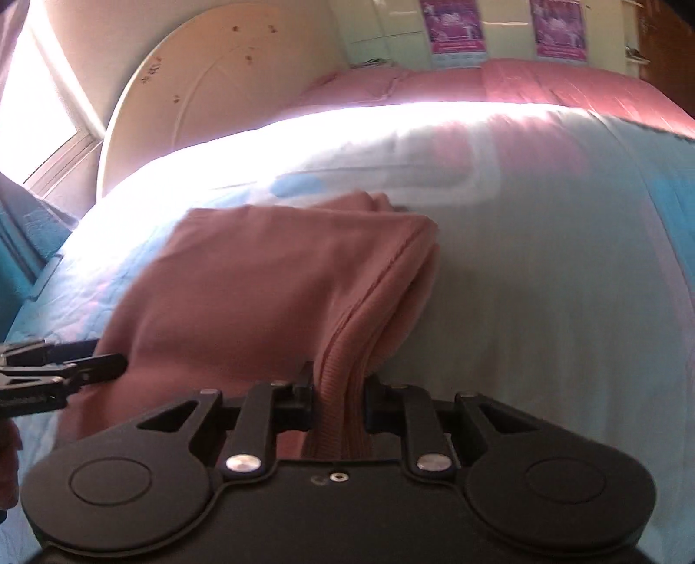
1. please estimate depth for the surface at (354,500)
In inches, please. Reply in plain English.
Estimated at 1.9 inches.
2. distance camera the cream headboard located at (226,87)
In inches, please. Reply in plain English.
About 39.2 inches.
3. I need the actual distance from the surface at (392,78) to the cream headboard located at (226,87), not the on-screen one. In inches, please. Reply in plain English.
Close to 35.2 inches.
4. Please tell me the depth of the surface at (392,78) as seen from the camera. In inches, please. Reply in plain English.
I'd estimate 55.3 inches.
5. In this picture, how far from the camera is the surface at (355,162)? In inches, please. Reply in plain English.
The surface at (355,162) sits about 12.3 inches away.
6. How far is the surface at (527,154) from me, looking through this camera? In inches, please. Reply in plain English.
Its depth is about 9.7 inches.
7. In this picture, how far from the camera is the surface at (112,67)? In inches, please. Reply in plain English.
That's 25.0 inches.
